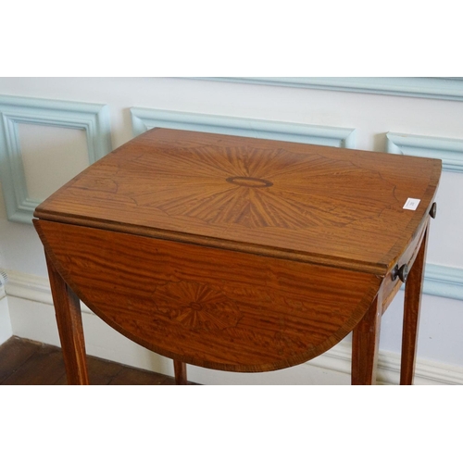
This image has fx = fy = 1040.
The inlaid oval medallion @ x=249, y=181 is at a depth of 2.06 m.
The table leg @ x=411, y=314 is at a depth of 2.29 m.
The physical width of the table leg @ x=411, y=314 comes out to 0.03 m.
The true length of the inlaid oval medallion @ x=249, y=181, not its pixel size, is 0.09 m.
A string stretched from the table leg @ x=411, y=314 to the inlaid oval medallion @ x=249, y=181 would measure 0.51 m.
